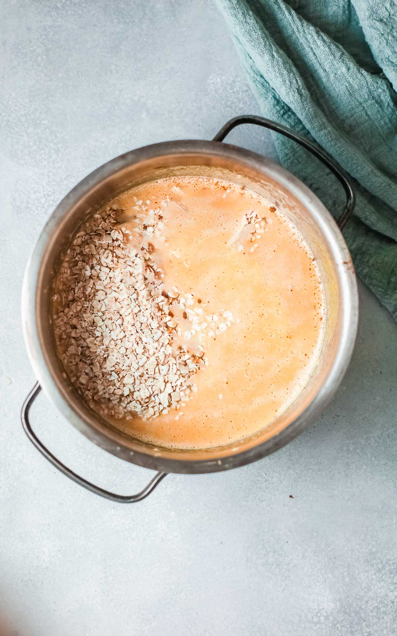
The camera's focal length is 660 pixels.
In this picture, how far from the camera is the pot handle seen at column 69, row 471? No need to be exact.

43cm

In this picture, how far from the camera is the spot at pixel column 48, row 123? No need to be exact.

48cm

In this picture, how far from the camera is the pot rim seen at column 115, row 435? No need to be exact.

42cm

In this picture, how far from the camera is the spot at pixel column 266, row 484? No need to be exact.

48cm

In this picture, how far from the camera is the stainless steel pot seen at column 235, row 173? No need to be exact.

42cm

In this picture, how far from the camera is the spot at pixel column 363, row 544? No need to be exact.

48cm

